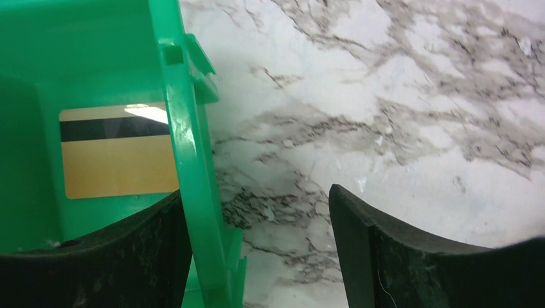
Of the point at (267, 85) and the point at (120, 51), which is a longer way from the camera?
the point at (267, 85)
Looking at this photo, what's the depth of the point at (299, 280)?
roughly 181 mm
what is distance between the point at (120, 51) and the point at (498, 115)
roughly 237 mm
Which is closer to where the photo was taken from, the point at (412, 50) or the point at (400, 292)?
the point at (400, 292)
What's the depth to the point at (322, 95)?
roughly 180 mm
